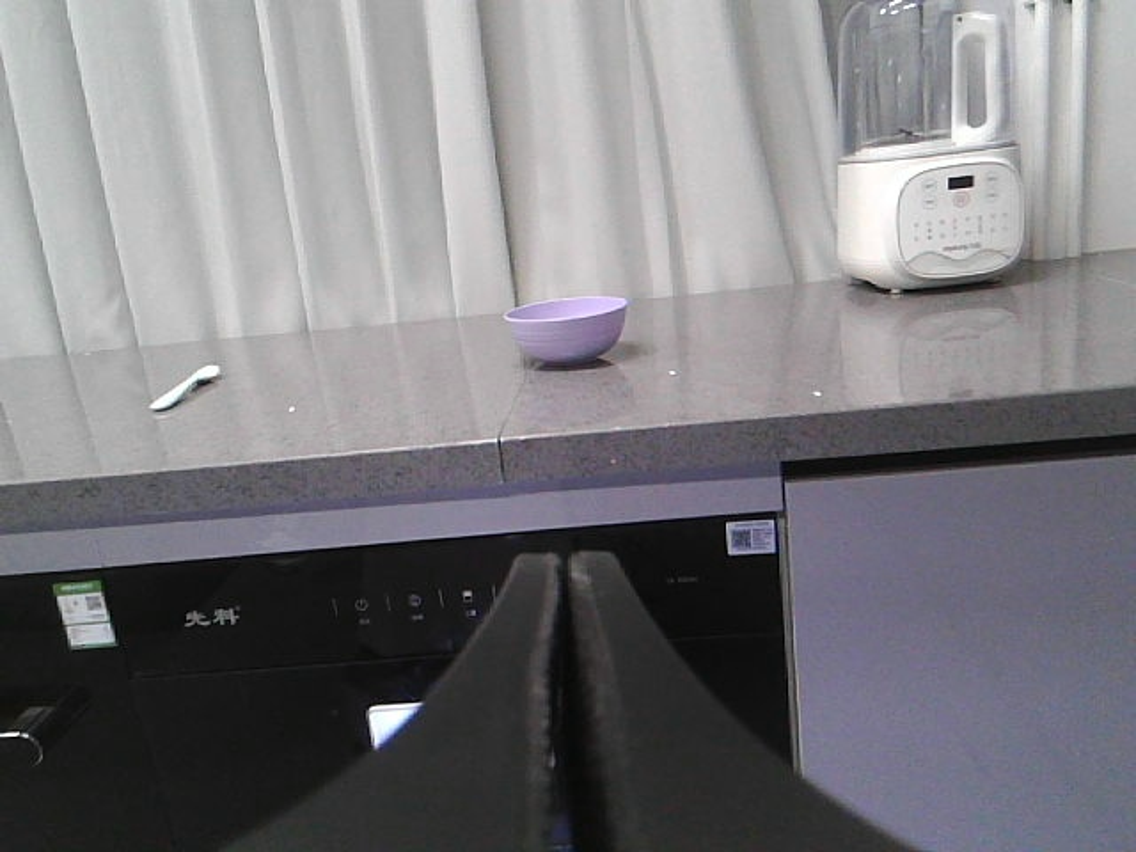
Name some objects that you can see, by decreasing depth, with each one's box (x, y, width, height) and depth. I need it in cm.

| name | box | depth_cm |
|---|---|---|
| white blender | [838, 0, 186, 289] | 106.3 |
| purple bowl | [504, 296, 124, 70] | 91.8 |
| black oven | [0, 517, 792, 335] | 81.4 |

